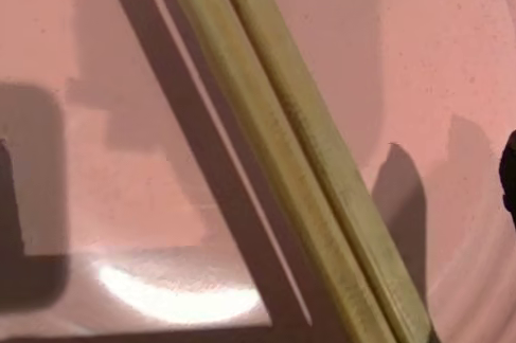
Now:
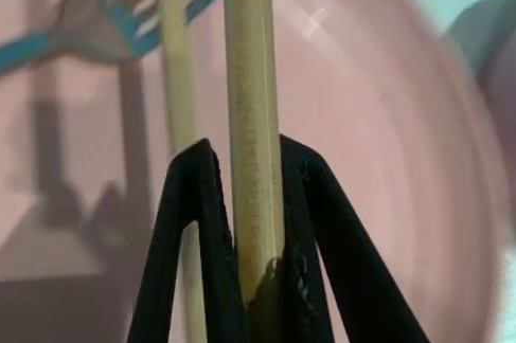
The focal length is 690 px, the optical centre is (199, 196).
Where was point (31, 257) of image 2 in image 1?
[50, 154]
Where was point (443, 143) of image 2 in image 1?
out of view
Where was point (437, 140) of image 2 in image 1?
out of view
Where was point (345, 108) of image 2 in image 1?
out of view
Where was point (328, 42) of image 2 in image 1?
out of view
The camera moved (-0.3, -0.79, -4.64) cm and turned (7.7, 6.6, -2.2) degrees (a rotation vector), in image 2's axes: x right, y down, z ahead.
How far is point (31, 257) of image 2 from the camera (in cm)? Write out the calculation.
Match in image 1: (50, 154)
Lens distortion: small
Corrected for the turn = (50, 154) rotated by (-7.7, -6.6, 2.2) degrees = (-36, 240)
Disparity in x = -36 - 31 = -67 px
Pixels from centre = -36 - 199 = -235 px
Depth = (focal length * move right - pixels from centre * move ahead) / disparity = (690 * (-0.3) - (-235) * (-4.64)) / (-67) = (-207 - 1090.4) / (-67) = -1297.4 / (-67) = 19.4 cm
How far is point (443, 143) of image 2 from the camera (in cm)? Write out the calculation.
Match in image 1: out of view, so can't triangulate
Depth by eye ~ 22.7 cm
